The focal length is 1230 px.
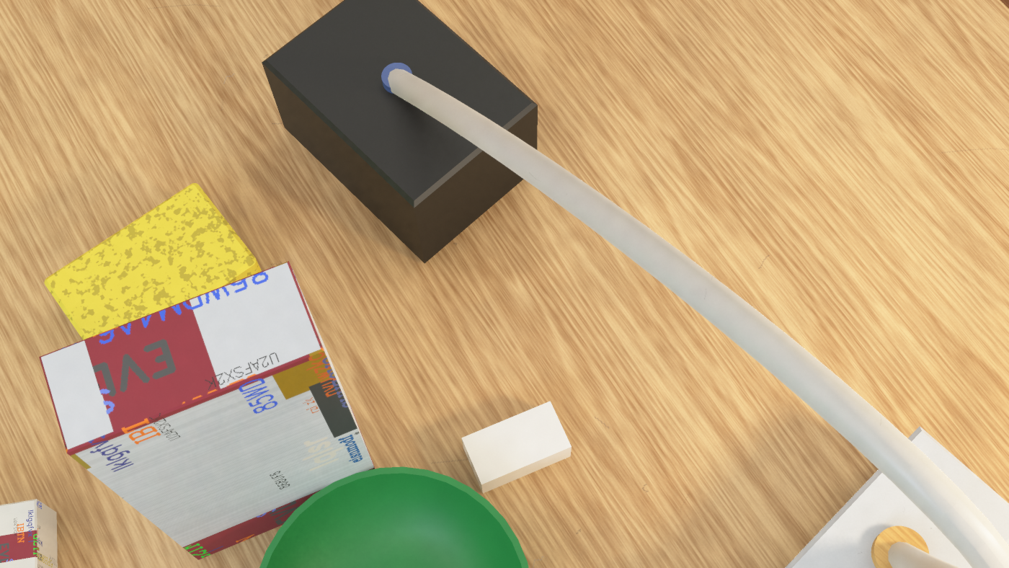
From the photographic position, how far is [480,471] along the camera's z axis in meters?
0.574

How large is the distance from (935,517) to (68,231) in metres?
0.468

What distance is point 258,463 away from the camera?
0.497 meters

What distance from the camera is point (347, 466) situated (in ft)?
1.790

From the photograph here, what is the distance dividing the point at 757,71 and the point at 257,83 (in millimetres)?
277

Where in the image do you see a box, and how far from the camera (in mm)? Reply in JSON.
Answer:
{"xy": [210, 411], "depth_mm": 432}

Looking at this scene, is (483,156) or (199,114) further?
(199,114)

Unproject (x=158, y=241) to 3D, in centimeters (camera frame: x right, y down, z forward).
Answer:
(-17.2, -2.1, 61.0)

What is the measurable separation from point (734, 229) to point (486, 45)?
0.572ft

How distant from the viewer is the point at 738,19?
695 millimetres

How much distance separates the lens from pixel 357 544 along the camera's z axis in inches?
22.49

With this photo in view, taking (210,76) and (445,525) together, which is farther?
(210,76)

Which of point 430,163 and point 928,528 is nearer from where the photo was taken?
point 928,528

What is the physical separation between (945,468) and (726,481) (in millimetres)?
101

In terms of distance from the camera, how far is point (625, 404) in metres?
0.604

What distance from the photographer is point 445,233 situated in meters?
0.627

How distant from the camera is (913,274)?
0.629 metres

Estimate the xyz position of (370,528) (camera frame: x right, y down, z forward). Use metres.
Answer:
(-0.062, 0.114, 0.572)

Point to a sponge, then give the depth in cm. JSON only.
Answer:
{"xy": [152, 264], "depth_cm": 60.5}
